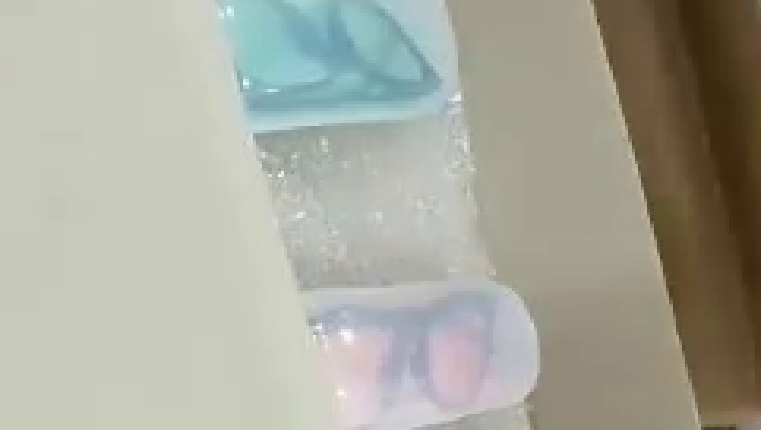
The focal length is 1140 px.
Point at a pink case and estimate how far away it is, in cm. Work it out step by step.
Position in the image: (424, 355)
Edges: (420, 283), (429, 428)
Apparent size = √((429 - 420)² + (428 - 283)²) = 145 px
Physical size ≈ 6.6 cm
Depth = focal length × physical size / apparent size = 1140 × 6.6 / 145 = 51.9 cm
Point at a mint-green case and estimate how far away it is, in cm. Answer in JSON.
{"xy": [333, 49], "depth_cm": 47.7}
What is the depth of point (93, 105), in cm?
28.1
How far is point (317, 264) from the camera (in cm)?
47.8
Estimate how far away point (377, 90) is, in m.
0.493
